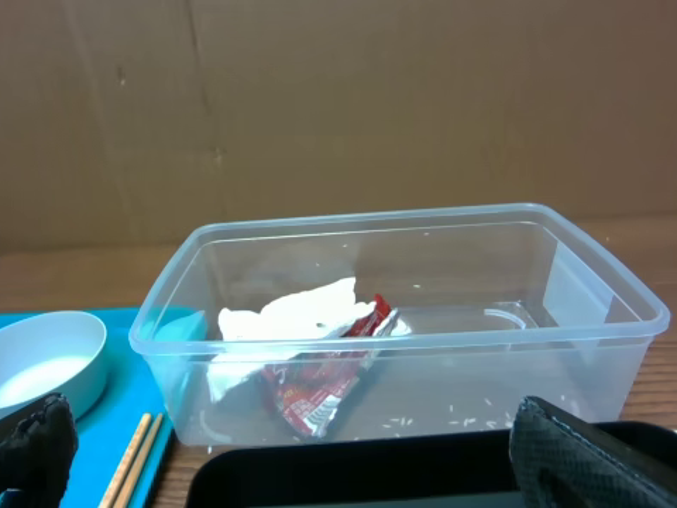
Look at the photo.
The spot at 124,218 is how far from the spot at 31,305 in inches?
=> 6.9
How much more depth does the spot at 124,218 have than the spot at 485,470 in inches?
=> 14.2
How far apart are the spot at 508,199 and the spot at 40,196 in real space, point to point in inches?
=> 25.4
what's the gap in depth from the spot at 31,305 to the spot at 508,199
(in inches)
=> 4.3
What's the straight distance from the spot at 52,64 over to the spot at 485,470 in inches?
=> 24.4
